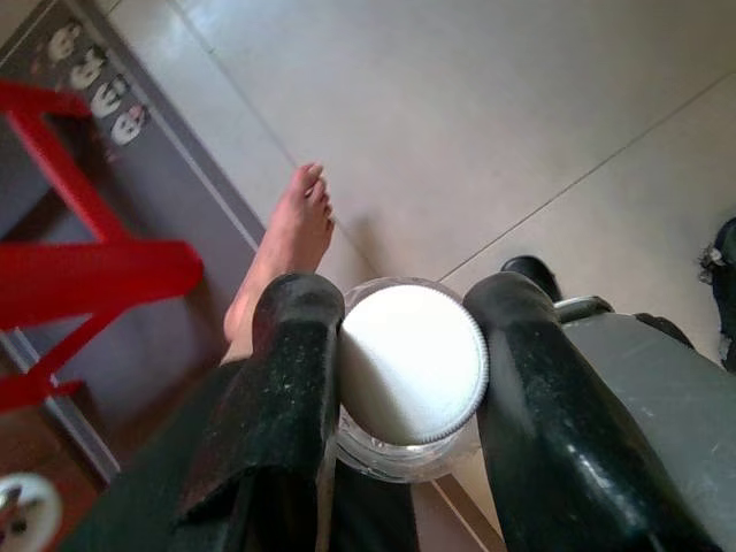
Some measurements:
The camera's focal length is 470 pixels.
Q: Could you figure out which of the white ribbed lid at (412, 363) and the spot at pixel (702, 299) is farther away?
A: spot at pixel (702, 299)
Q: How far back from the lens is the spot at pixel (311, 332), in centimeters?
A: 7.1
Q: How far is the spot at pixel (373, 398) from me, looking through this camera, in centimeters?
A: 7.9
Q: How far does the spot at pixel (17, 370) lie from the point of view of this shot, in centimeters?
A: 75.6
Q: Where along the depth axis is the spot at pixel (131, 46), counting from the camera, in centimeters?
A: 65.5
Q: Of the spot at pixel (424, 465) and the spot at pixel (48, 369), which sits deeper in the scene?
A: spot at pixel (48, 369)
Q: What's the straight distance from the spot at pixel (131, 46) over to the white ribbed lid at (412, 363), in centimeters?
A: 75.2
